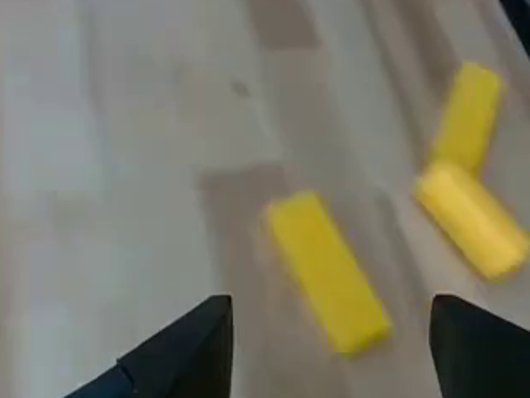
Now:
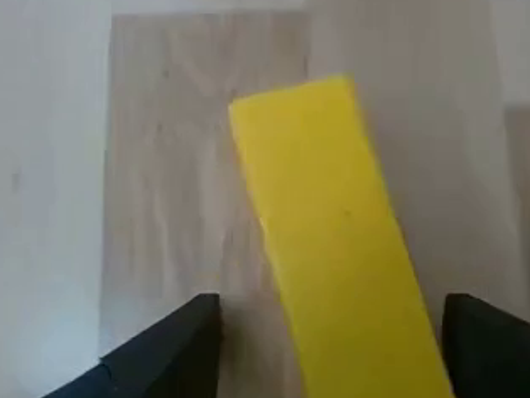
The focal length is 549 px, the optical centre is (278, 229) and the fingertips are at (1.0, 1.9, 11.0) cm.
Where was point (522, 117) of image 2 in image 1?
[382, 201]
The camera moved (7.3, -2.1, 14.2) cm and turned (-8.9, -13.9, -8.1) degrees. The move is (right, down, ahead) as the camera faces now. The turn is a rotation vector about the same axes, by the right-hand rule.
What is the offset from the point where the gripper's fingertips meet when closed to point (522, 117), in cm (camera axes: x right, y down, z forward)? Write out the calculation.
In image 1: (382, 201)
Lens distortion: small
With the camera's turn undone = (382, 201) rotated by (8.9, 13.9, 8.1) degrees = (543, 135)
Shift in x = 543 - 522 = 21 px
Pixels from centre = 543 - 278 = 265 px
Depth = (focal length * move right - pixels from centre * move ahead) / shift = (549 * 7.3 - 265 * 14.2) / 21 = (4007.7 - 3763) / 21 = 244.7 / 21 = 11.7 cm
Right of the camera = (x - centre x) * depth / focal length = (522 - 278) * 11.7 / 549 = 5.2 cm
Down from the camera = (y - centre y) * depth / focal length = (117 - 229) * 11.7 / 549 = -2.4 cm
From the fingertips = (right, down, depth) - fingertips = (5.2, -2.4, 11.7) - (1.0, 1.9, 11.0) = (4.2, -4.3, 0.7) cm
Between the fingers? no
